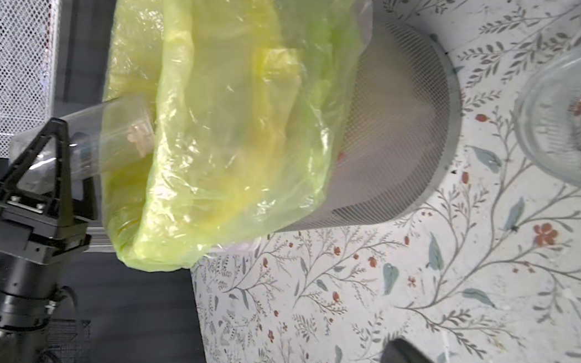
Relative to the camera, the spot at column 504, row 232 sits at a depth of 356 millimeters.
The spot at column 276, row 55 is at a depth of 222 millimeters.
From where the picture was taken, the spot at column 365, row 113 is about 310 millimeters away.
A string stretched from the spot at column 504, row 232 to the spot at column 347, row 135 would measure 152 millimeters.
